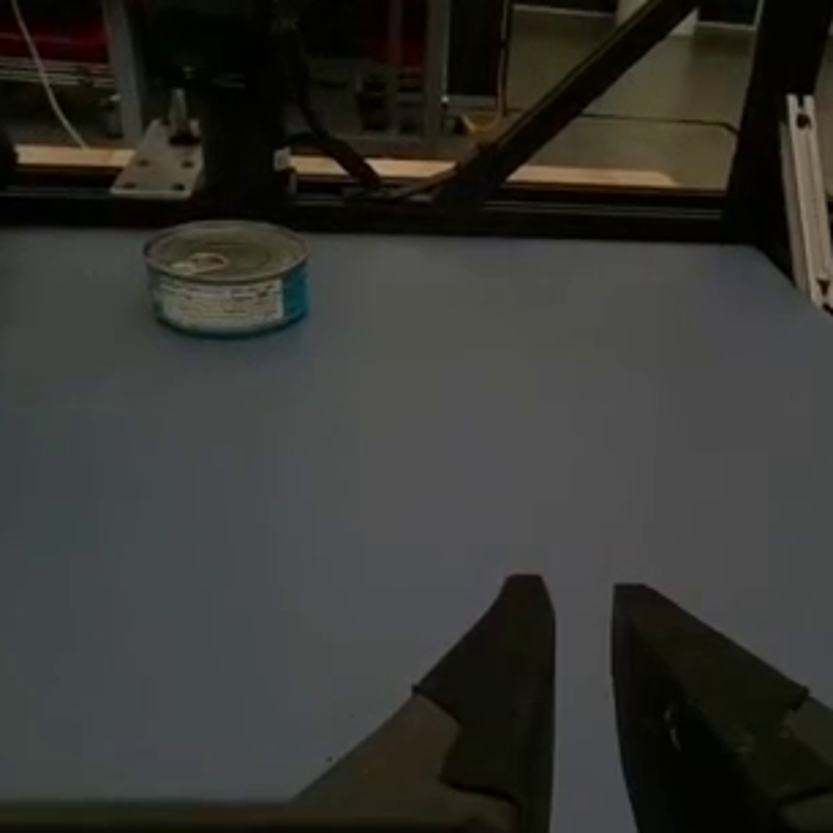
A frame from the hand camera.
> Would a gripper nudging the short round silver-lidded tin located at (x=224, y=262) straight to the image's closest side edge push it left or right?
left
> Should a person facing the camera turn left to look at the short round silver-lidded tin located at (x=224, y=262)?
no
